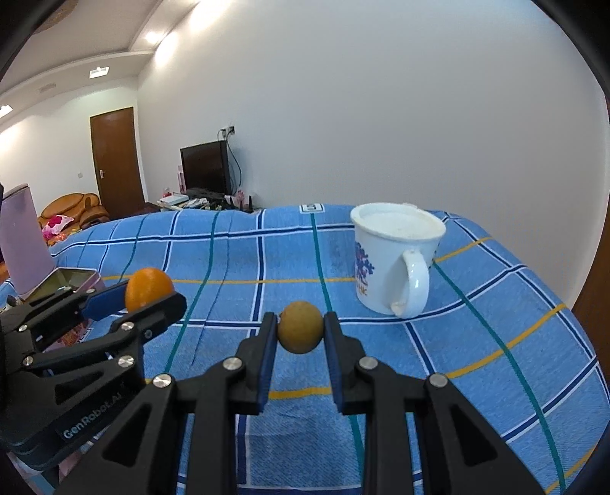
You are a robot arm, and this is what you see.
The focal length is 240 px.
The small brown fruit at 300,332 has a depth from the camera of 0.110 metres.
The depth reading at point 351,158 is 1.149 metres.
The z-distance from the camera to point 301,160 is 1.352 metres.
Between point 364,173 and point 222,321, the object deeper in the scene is point 364,173.
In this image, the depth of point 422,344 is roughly 0.188 metres.
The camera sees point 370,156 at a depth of 1.076 metres.
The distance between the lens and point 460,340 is 0.175 metres.
